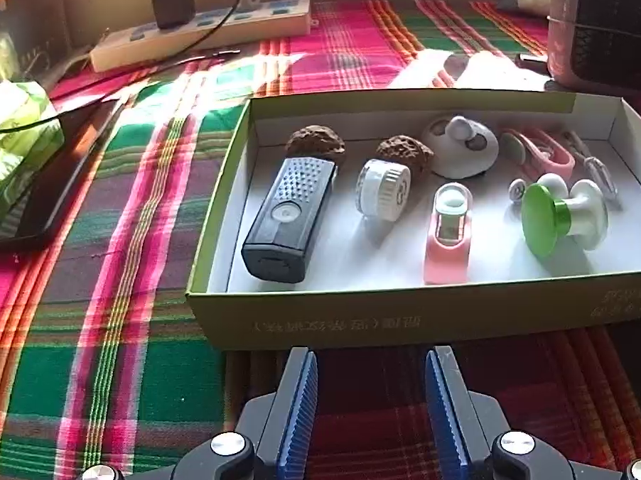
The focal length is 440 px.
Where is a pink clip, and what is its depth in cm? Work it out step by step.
Position in the image: (450, 222)
Endpoints: (428, 231), (470, 236)
Size in pixels = √((470 - 428)² + (236 - 231)²) = 42 px
True size ≈ 1.8 cm
Depth = focal length × true size / size in pixels = 440 × 1.8 / 42 = 18.9 cm
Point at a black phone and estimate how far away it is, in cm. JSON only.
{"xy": [28, 209], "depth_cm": 22.3}
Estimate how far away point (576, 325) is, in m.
0.164
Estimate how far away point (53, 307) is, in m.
0.179
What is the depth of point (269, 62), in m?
0.356
